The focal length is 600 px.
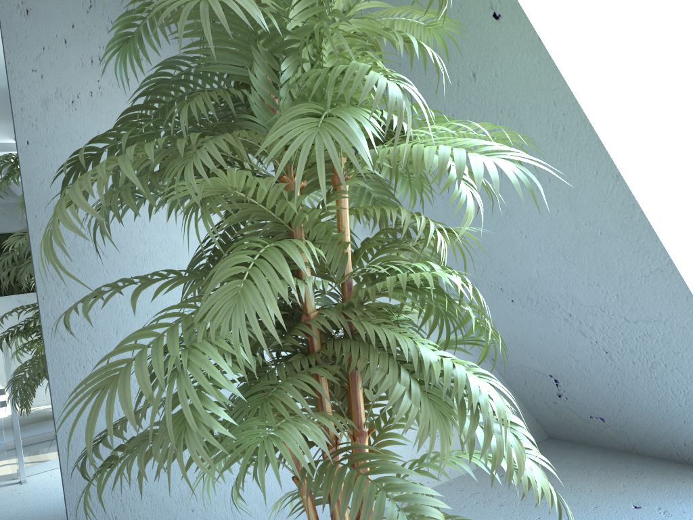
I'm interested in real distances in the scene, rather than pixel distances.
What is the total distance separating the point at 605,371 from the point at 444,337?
0.69 meters

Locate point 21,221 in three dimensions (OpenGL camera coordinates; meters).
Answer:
(-1.01, 0.12, -1.87)

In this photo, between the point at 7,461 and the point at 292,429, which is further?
the point at 7,461

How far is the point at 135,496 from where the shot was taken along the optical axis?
1.97 metres

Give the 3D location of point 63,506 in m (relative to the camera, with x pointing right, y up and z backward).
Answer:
(-0.88, -0.77, -1.86)

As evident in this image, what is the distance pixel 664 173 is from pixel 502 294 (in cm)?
82

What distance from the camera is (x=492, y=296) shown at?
2.50 metres

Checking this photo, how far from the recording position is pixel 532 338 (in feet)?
8.31

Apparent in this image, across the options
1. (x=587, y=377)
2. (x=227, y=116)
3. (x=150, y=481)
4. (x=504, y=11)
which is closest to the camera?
(x=227, y=116)

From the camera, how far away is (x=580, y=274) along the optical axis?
2078 millimetres

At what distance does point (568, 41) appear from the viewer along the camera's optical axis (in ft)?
5.28

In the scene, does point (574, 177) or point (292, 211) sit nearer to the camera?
point (292, 211)

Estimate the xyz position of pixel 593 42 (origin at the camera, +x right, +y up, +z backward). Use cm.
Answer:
(69, 61, -167)

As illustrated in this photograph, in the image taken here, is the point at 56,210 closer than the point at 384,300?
Yes

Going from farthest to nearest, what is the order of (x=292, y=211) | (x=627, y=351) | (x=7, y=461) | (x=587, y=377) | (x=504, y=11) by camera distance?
1. (x=587, y=377)
2. (x=627, y=351)
3. (x=7, y=461)
4. (x=504, y=11)
5. (x=292, y=211)

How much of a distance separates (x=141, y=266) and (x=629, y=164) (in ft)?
5.15

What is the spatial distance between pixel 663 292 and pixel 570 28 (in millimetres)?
883

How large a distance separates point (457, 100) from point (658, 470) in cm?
177

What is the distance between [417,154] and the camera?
35.1 inches

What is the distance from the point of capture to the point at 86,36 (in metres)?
2.01

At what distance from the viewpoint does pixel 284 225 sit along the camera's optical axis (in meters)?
1.09

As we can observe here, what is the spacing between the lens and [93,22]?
203 cm

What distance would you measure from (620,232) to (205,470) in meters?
1.51
